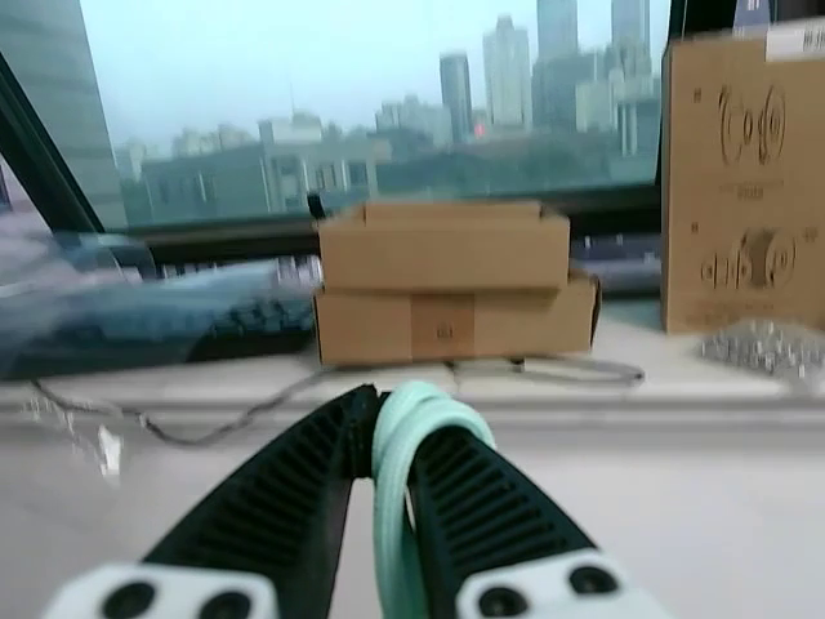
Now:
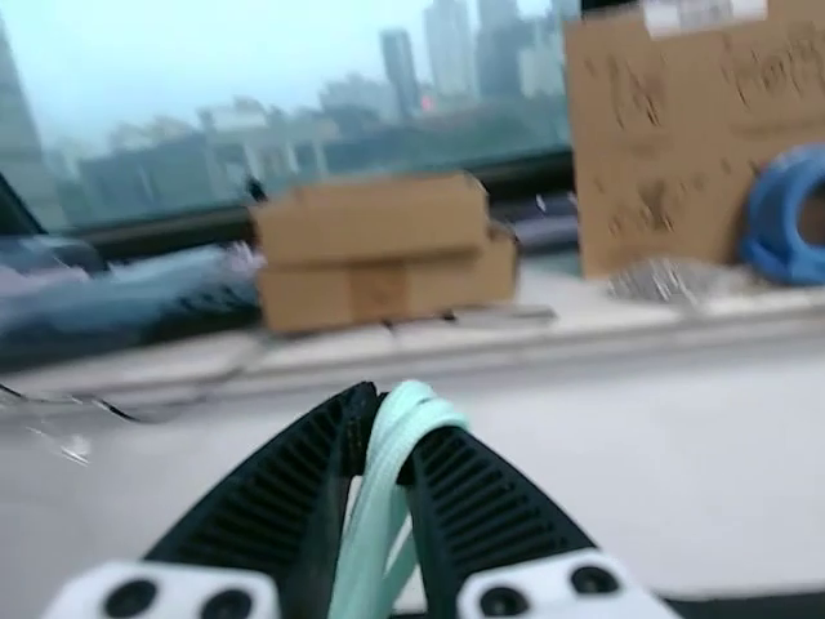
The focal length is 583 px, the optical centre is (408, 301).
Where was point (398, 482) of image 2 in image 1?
moved
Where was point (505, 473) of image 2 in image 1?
on the gripper
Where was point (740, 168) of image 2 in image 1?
out of view
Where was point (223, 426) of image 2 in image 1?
hidden
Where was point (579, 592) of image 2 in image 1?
on the gripper
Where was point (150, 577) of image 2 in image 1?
on the gripper
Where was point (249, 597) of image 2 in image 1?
on the gripper
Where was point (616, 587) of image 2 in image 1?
on the gripper
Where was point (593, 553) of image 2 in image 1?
on the gripper
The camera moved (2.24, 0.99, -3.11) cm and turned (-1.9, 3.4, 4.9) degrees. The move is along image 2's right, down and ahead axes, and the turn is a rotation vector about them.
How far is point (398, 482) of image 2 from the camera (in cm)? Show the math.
Match in image 1: it moved, so can't triangulate
Depth by eye ≈ 11.7 cm
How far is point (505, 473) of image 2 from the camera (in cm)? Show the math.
Match in image 1: it moves with the camera, so can't triangulate
Depth by eye ≈ 10.3 cm
